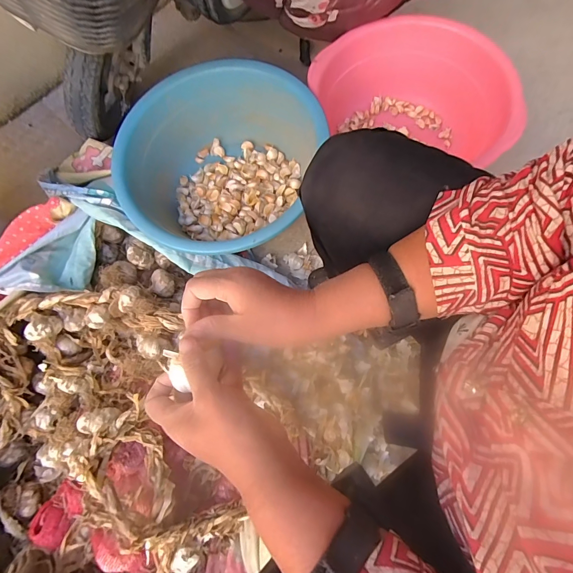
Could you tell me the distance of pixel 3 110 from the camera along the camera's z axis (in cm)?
88.2

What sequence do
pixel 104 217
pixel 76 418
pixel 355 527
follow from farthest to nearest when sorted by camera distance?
pixel 104 217 → pixel 76 418 → pixel 355 527

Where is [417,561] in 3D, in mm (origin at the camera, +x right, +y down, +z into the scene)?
(89, 186, 234)

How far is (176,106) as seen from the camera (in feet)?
2.52

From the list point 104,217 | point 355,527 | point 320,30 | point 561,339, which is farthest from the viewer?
point 320,30

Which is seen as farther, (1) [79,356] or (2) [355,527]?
(1) [79,356]

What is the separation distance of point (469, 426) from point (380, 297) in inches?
4.51

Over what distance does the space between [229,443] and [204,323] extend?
0.10 m

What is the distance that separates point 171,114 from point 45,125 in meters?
0.38

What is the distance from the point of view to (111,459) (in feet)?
1.82

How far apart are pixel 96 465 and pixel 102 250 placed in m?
0.43

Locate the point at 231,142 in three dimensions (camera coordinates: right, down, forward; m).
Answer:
(-0.135, -0.352, 0.848)

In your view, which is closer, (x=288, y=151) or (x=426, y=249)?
(x=426, y=249)

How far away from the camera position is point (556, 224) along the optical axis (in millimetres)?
241

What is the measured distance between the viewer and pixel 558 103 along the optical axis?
849 millimetres

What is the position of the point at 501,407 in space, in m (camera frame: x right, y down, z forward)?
(0.138, 0.078, 0.222)

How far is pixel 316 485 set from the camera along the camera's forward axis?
25.3cm

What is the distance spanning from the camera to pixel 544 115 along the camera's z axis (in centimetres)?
83.2

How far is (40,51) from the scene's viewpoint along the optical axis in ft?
2.81

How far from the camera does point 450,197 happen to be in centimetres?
31.1

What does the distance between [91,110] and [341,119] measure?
576 millimetres

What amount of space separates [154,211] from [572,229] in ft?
2.35

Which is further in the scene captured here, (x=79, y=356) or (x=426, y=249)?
(x=79, y=356)
